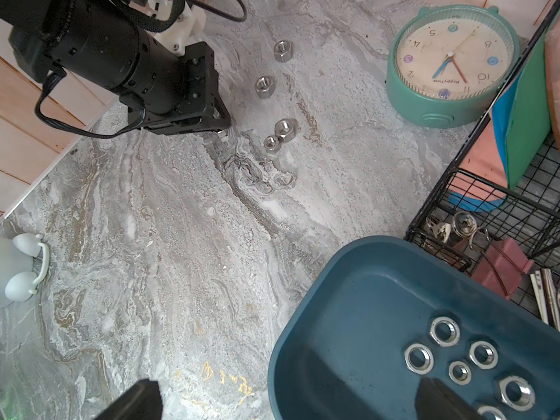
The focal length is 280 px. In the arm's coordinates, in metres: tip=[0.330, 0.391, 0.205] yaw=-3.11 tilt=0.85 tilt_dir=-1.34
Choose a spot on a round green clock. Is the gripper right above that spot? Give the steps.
Round green clock: at (454, 54)
Where the gripper would land: (336, 364)
Error right in the picture ≈ 0.141 m
Error up in the picture ≈ 0.288 m
Picture right, in the arm's axes = (cos(yaw), sin(yaw)) = (cos(-3.11), sin(-3.11)) = (-1.000, -0.032)
Picture up, in the arm's axes = (-sin(yaw), cos(yaw)) = (0.032, -1.000)
Move = error right × picture right + error up × picture up = 0.141 × (-1.000, -0.032) + 0.288 × (0.032, -1.000) = (-0.132, -0.293) m
New position = tip + move = (0.330, 0.391) + (-0.132, -0.293) = (0.198, 0.098) m
Distance to move = √((-0.132)² + (-0.293)²) = 0.321 m
Lined up (within 0.02 m)? 0.321 ≥ 0.02, so no
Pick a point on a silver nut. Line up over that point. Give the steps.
Silver nut: at (283, 48)
Where the gripper would land: (336, 364)
Error right in the picture ≈ -0.057 m
Error up in the picture ≈ 0.383 m
Picture right, in the arm's axes = (cos(yaw), sin(yaw)) = (cos(-3.11), sin(-3.11)) = (-1.000, -0.032)
Picture up, in the arm's axes = (-sin(yaw), cos(yaw)) = (0.032, -1.000)
Move = error right × picture right + error up × picture up = -0.057 × (-1.000, -0.032) + 0.383 × (0.032, -1.000) = (0.069, -0.381) m
New position = tip + move = (0.330, 0.391) + (0.069, -0.381) = (0.399, 0.010) m
Distance to move = √(0.069² + (-0.381)²) = 0.387 m
Lined up to begin with (within 0.02 m)? 0.387 ≥ 0.02, so no
